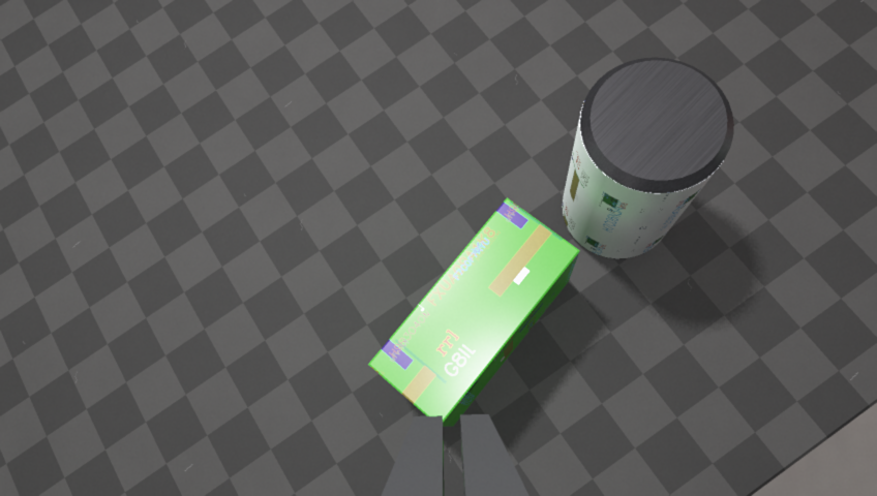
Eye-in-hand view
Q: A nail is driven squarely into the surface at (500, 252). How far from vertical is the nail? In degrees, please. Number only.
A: 0
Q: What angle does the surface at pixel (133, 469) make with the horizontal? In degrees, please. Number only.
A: 0
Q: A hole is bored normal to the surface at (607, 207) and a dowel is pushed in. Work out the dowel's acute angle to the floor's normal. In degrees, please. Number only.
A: 90
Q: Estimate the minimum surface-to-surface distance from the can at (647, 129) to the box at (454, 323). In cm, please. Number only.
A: 2.2
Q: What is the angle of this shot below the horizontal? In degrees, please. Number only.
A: 73
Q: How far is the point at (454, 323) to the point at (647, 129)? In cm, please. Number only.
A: 12.8
